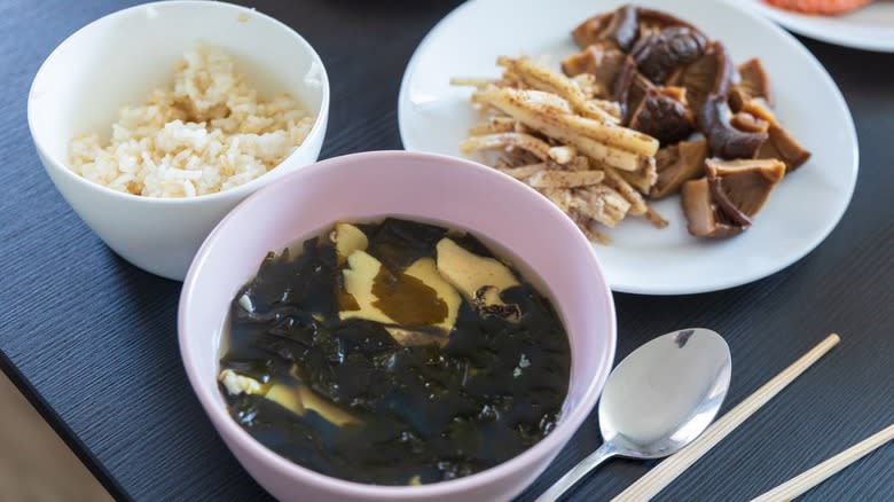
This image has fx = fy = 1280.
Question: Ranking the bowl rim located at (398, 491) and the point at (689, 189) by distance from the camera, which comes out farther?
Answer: The point at (689, 189).

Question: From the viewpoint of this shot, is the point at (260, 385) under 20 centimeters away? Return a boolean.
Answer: False

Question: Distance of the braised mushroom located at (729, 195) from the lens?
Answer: Approx. 53.0 centimeters.

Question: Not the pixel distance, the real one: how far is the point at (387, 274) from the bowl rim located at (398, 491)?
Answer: Approx. 9.7 centimeters.

